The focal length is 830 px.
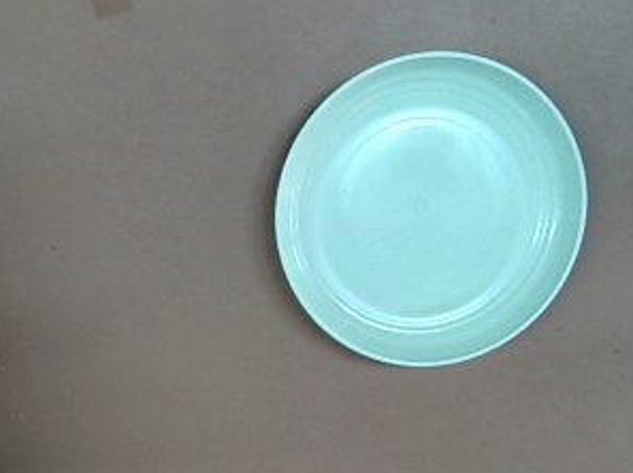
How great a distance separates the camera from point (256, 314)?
0.562m

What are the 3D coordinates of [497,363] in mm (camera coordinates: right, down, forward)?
(124, 89, 589)

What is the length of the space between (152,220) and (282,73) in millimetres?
126

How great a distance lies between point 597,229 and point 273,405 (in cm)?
24.8

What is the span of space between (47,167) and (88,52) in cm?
7.7

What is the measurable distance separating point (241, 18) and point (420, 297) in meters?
0.215

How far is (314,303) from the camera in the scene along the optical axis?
1.798ft

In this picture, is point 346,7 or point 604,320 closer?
point 346,7

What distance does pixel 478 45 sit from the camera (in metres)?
0.564

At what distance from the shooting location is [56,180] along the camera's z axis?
534 mm

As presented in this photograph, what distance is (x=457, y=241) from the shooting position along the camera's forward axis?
22.37 inches

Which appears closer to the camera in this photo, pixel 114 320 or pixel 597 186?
pixel 114 320

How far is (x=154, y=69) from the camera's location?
0.536m

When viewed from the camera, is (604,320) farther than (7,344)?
Yes

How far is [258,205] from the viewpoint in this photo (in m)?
0.554

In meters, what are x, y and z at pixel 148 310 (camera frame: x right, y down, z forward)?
(-0.114, 0.050, 0.551)

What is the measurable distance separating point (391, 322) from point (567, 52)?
0.673ft

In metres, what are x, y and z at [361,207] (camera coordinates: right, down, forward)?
(0.028, -0.018, 0.557)

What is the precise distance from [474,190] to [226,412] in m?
0.222

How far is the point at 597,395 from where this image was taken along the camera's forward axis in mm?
602

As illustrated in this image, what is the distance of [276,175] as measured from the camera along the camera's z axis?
0.554 metres
